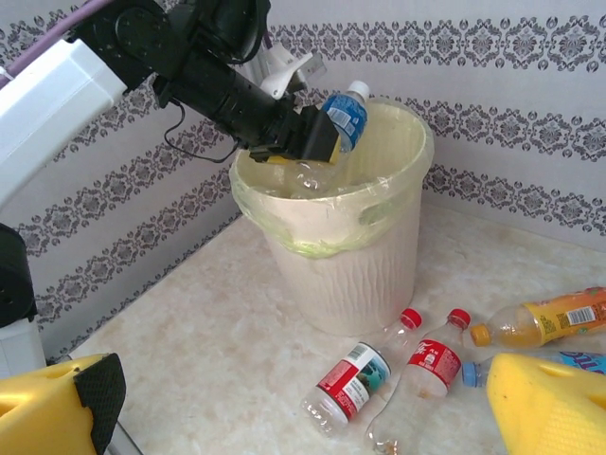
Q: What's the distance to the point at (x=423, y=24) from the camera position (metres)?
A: Close to 0.614 metres.
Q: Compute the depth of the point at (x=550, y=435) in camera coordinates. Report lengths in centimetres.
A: Roughly 7.2 centimetres from the viewpoint.
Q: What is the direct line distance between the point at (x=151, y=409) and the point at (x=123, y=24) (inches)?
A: The distance is about 21.5 inches.
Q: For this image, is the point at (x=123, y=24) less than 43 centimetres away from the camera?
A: yes
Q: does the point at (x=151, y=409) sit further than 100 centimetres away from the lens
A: no
